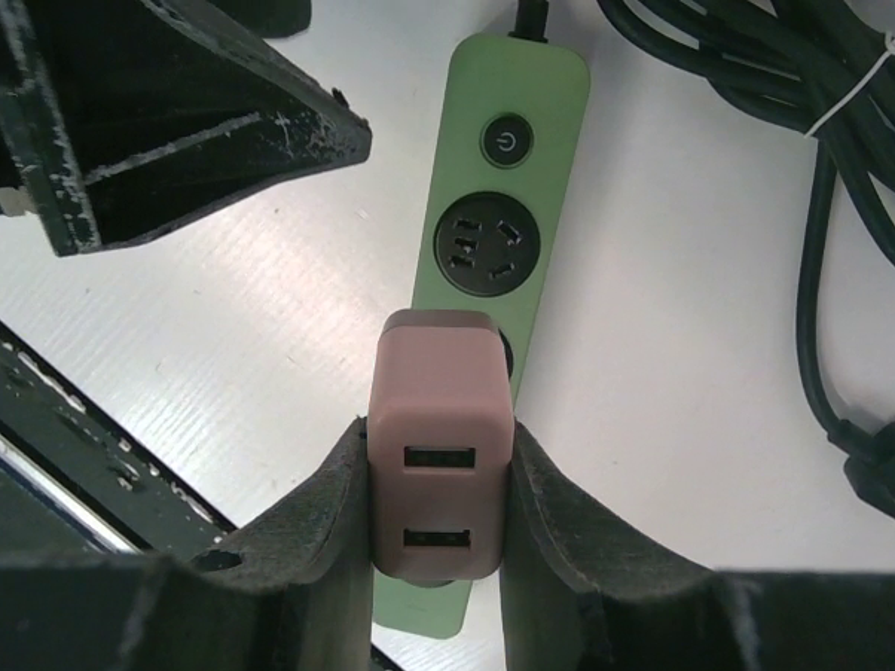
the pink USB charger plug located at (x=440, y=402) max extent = 0.056 m
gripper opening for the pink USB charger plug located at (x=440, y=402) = 0.025 m
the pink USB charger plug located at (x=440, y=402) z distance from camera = 0.113 m
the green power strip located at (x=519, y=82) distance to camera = 0.204 m
